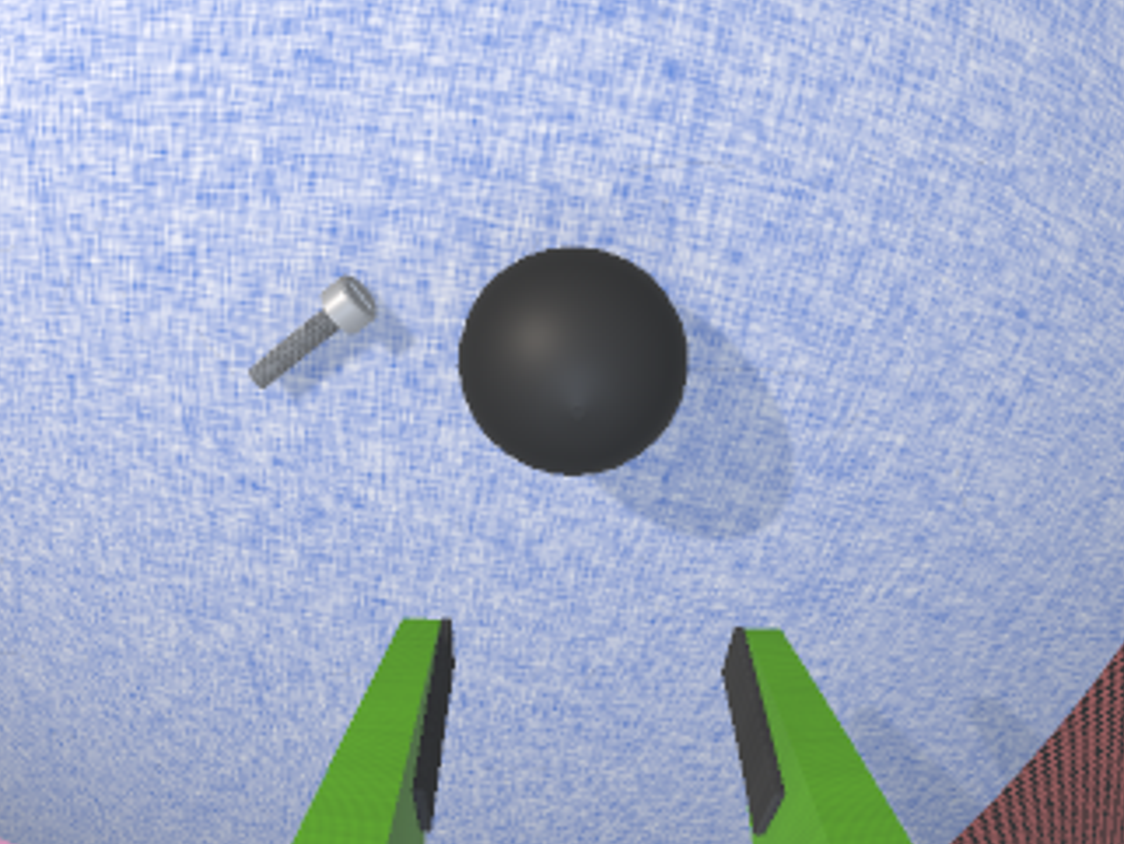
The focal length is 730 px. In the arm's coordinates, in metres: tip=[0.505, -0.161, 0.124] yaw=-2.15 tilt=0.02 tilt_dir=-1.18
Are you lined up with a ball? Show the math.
Ball: at (572, 362)
Going straight down, the gripper lands at: (576, 425)
Gap right in the picture ≈ -0.002 m
Gap up in the picture ≈ 0.017 m
Picture right, in the arm's axes = (cos(yaw), sin(yaw)) = (cos(-2.15), sin(-2.15)) = (-0.547, -0.837)
Picture up, in the arm's axes = (-sin(yaw), cos(yaw)) = (0.837, -0.547)
Move = gap right × picture right + gap up × picture up = -0.002 × (-0.547, -0.837) + 0.017 × (0.837, -0.547) = (0.015, -0.008) m
Goal = tip + move = (0.505, -0.161) + (0.015, -0.008) = (0.520, -0.169) m
Length of the move = √(0.015² + (-0.008)²) = 0.017 m
Lined up (within 0.02 m)? 0.017 < 0.02, so yes
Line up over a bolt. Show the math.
Bolt: at (337, 313)
Going straight down, the gripper lands at: (576, 425)
Gap right in the picture ≈ -0.078 m
Gap up in the picture ≈ 0.013 m
Picture right, in the arm's axes = (cos(yaw), sin(yaw)) = (cos(-2.15), sin(-2.15)) = (-0.547, -0.837)
Picture up, in the arm's axes = (-sin(yaw), cos(yaw)) = (0.837, -0.547)
Move = gap right × picture right + gap up × picture up = -0.078 × (-0.547, -0.837) + 0.013 × (0.837, -0.547) = (0.054, 0.058) m
Goal = tip + move = (0.505, -0.161) + (0.054, 0.058) = (0.559, -0.103) m
Length of the move = √(0.054² + 0.058²) = 0.079 m
Lined up before the move (within 0.02 m)? 0.079 ≥ 0.02, so no
